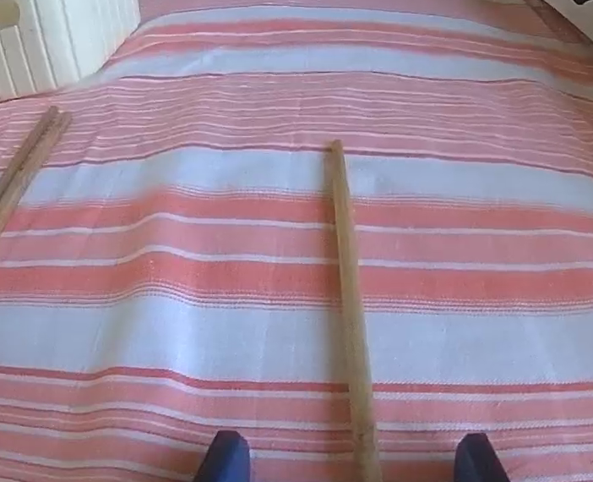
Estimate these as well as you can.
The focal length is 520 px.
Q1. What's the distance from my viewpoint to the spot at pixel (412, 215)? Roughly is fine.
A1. around 182 millimeters

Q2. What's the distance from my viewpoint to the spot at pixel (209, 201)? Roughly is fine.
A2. around 191 millimeters

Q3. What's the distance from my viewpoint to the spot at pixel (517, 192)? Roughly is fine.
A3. around 190 millimeters

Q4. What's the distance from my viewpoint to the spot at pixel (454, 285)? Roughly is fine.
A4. around 157 millimeters

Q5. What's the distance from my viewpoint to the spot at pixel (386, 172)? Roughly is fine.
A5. around 201 millimeters

